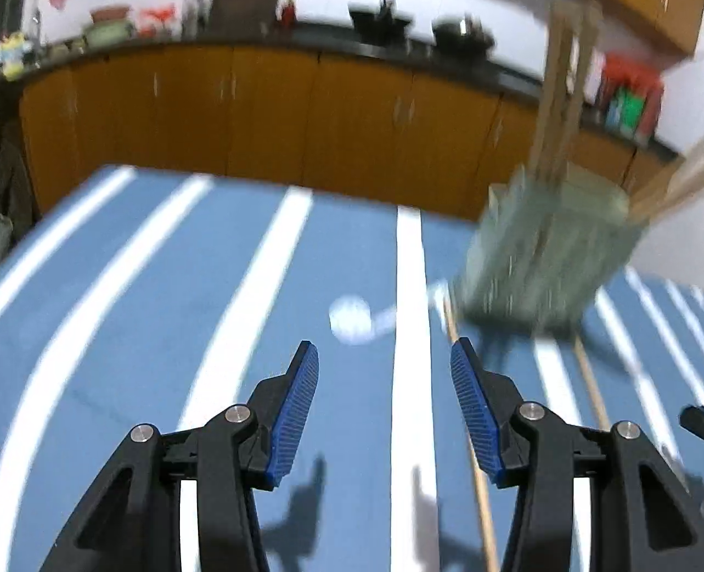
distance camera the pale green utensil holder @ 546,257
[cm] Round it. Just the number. 23
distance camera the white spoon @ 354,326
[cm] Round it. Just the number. 28
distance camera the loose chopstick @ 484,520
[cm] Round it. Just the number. 17
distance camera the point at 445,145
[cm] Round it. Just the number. 133
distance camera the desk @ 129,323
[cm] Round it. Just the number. 23
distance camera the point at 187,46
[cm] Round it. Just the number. 109
